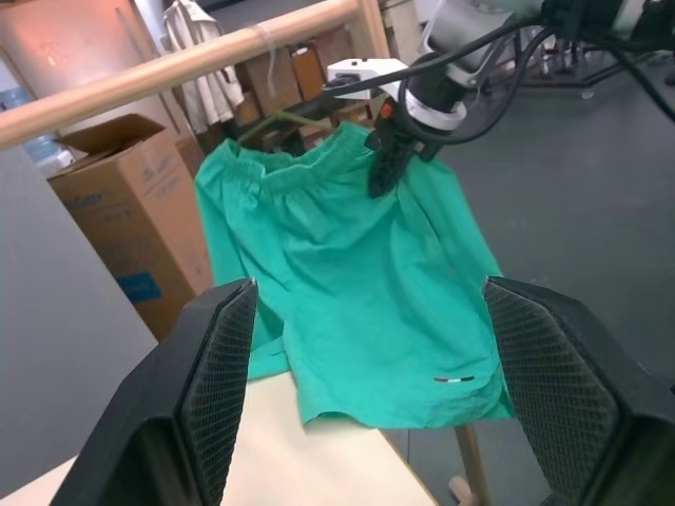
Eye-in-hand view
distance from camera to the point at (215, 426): 7.3cm.
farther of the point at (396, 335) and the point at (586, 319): The point at (396, 335).
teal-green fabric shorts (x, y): (359, 286)
